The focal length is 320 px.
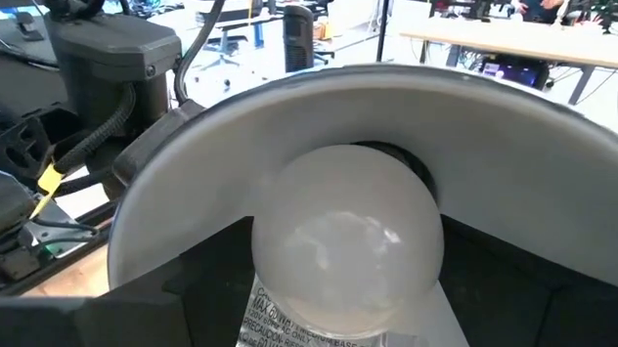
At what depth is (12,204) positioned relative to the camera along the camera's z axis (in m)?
0.380

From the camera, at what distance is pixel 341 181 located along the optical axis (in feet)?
0.277

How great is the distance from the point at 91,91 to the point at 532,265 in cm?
21.5

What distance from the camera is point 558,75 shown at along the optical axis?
2.636m

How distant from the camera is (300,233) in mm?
83

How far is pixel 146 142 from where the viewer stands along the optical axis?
0.155 m

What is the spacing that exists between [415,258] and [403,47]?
367.8 centimetres

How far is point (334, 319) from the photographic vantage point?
0.268ft

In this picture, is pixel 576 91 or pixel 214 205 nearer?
pixel 214 205

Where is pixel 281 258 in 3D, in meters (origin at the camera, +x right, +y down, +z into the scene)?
(-0.007, 0.022, 0.084)

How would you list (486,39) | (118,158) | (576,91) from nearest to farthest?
(118,158)
(486,39)
(576,91)

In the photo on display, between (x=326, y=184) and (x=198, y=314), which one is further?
(x=326, y=184)

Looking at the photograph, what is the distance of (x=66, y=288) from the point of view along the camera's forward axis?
0.447 m

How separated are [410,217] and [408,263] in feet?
0.038

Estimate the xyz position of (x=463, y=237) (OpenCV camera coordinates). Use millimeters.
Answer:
(42, 17, 84)

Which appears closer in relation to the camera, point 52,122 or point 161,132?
point 161,132

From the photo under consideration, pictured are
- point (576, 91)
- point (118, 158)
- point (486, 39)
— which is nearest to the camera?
point (118, 158)

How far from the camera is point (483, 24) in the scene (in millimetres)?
2422

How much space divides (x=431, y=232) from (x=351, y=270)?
2.3 cm

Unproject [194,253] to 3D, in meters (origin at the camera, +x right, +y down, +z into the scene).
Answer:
(-0.028, 0.019, 0.076)

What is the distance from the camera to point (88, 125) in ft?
0.654

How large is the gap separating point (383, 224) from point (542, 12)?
3.330 m
